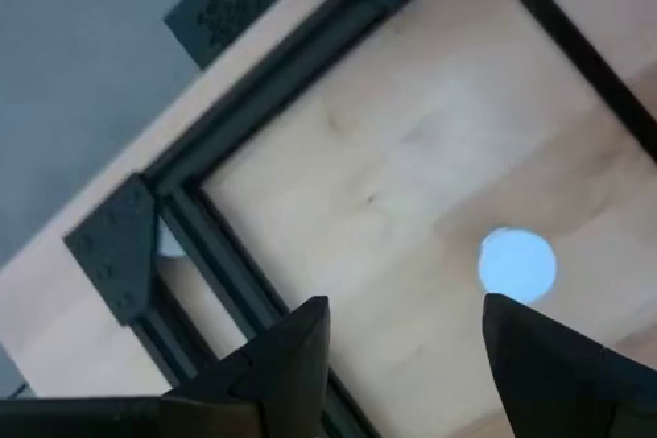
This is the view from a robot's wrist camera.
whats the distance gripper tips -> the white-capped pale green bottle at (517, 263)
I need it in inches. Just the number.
2.4
